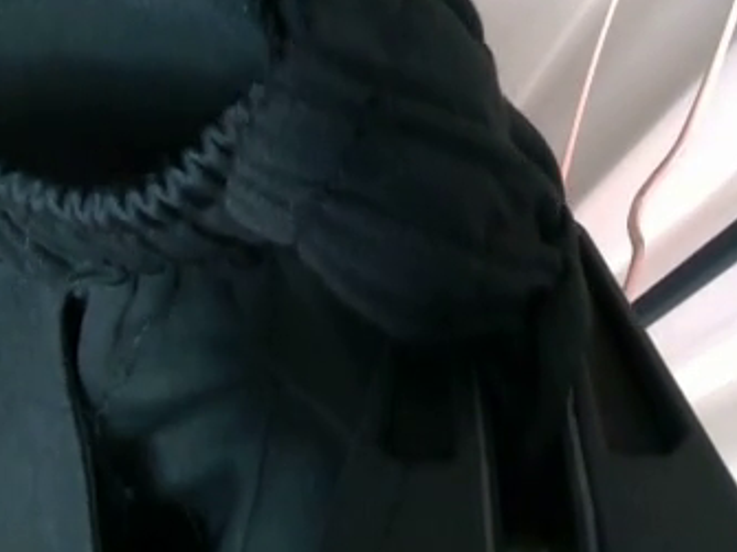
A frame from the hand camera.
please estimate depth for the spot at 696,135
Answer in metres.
About 0.621 m
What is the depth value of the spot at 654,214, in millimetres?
About 712 mm
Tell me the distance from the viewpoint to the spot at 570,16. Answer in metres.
About 0.605 m
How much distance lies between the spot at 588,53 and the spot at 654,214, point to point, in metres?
About 0.195 m
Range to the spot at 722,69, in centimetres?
About 56.1 cm
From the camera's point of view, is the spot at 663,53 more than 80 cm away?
Nope
